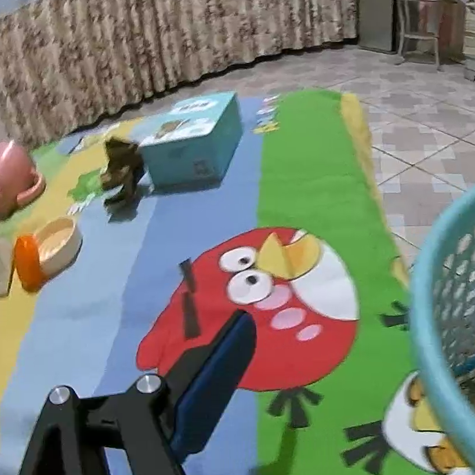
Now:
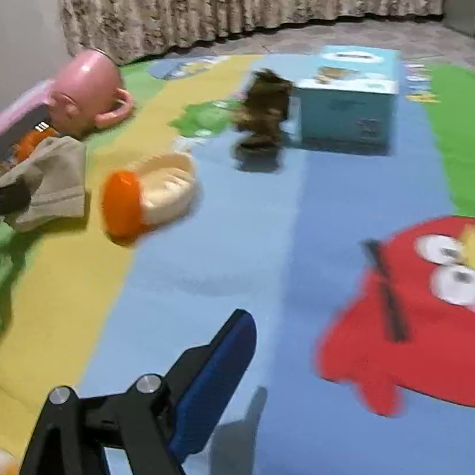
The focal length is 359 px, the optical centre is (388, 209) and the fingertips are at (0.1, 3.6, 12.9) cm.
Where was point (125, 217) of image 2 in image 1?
[29, 271]
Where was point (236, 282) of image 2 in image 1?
[98, 306]
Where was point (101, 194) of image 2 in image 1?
[12, 256]
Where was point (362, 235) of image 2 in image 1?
[183, 257]
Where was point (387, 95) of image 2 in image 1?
[208, 136]
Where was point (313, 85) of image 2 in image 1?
[151, 141]
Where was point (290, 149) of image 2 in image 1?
[147, 198]
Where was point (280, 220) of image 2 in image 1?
[129, 256]
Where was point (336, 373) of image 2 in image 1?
[147, 366]
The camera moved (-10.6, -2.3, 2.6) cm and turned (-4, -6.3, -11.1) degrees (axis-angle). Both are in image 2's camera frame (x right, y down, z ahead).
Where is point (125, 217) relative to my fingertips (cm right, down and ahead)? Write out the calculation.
Match in image 1: (29, 271)
Lens distortion: too large to triangulate
Estimated depth ≈ 17.5 cm
Right of the camera ≈ -16.0 cm
Down from the camera ≈ 0.5 cm
Offset = (right, down, depth) - fingertips = (-16.0, 0.5, 17.5) - (0.1, 3.6, 12.9) = (-16.1, -3.1, 4.6) cm
Would the fingertips close on that exact spot? no
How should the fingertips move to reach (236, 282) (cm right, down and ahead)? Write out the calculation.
Match in image 1: (98, 306)
Lens distortion: too large to triangulate
Estimated depth ≈ 17.5 cm
Right of the camera ≈ -8.0 cm
Down from the camera ≈ 3.8 cm
Offset = (right, down, depth) - fingertips = (-8.0, 3.8, 17.5) - (0.1, 3.6, 12.9) = (-8.1, 0.2, 4.6) cm
Would the fingertips close on that exact spot? no
